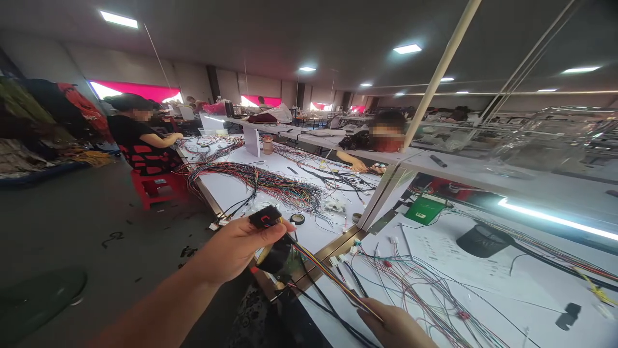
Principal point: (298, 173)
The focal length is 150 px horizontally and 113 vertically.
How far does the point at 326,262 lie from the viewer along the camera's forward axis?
1.421 feet

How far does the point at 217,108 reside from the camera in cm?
139.1

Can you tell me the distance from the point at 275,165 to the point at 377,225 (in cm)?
77.3

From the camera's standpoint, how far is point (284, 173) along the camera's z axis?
963 mm

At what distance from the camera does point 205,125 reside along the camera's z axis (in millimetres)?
1937

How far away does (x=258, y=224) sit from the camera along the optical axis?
0.186 metres

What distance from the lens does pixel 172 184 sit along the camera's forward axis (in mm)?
1614

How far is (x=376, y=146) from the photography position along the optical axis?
0.463 meters

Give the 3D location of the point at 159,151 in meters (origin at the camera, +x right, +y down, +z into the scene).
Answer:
(-1.264, -0.261, 1.389)

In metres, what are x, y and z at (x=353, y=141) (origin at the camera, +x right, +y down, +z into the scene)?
(0.166, -0.126, 0.460)

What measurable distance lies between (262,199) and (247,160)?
65.3 cm

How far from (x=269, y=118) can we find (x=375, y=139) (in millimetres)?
819

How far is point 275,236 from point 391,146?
1.531 ft

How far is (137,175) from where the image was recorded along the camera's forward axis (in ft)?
4.714

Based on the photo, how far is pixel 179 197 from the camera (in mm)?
1707

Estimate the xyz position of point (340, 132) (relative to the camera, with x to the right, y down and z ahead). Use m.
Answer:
(0.189, -0.238, 0.682)
